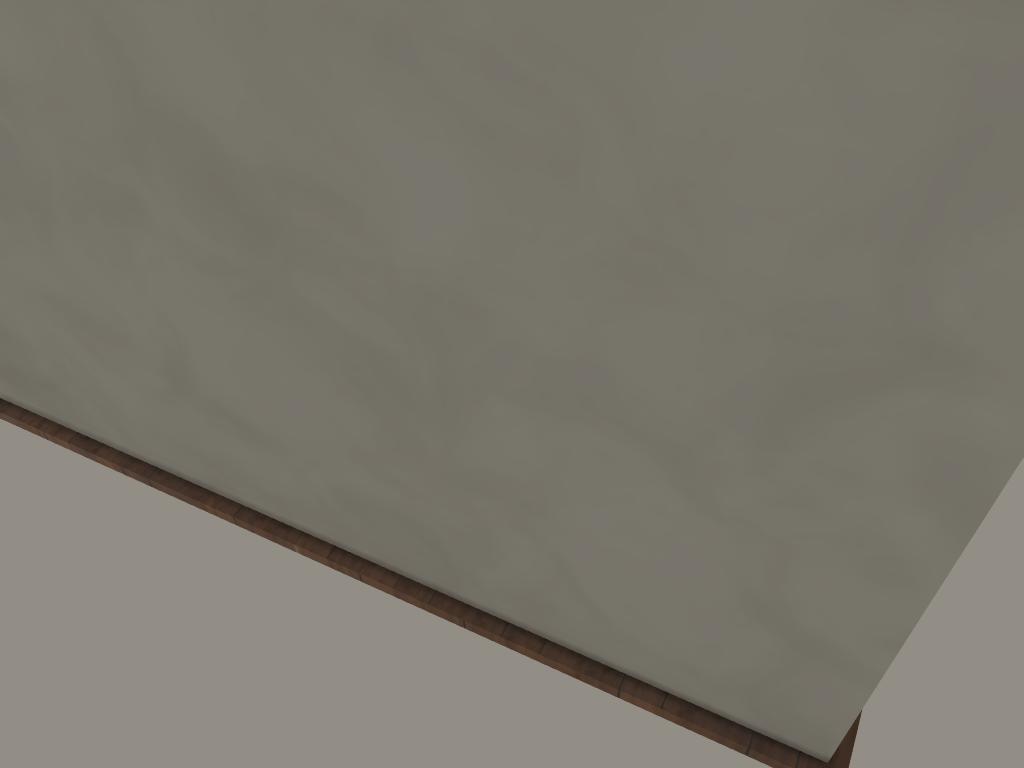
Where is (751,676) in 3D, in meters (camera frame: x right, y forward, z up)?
(0.577, 2.134, -0.705)

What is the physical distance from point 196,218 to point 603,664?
1.569 meters

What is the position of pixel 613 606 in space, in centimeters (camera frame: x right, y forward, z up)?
(25.3, 220.6, -55.4)

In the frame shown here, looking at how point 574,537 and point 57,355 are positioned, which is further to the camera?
point 57,355

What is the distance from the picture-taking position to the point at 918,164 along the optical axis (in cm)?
109.0

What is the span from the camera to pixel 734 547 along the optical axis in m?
1.807

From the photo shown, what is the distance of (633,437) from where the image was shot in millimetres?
1711

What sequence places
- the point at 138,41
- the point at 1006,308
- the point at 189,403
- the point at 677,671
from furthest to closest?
the point at 189,403
the point at 677,671
the point at 138,41
the point at 1006,308

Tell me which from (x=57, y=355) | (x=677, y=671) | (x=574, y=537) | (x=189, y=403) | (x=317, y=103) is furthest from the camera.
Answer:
(x=57, y=355)

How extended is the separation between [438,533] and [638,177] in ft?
4.394

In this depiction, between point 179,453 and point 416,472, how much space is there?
102.0cm

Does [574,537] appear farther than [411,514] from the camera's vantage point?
No

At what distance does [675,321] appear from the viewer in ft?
4.767

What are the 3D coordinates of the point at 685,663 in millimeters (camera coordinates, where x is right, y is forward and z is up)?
(439, 2240, -707)

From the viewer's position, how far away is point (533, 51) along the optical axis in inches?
48.30

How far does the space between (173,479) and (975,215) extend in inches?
100.76

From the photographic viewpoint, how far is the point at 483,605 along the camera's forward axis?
2551 mm

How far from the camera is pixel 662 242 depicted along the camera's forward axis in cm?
135.3

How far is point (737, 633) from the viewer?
79.87 inches

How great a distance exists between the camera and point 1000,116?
1.009 m

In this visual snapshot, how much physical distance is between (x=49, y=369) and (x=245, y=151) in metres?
1.568

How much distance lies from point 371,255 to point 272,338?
494 millimetres

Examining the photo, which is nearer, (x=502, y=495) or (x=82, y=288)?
(x=502, y=495)
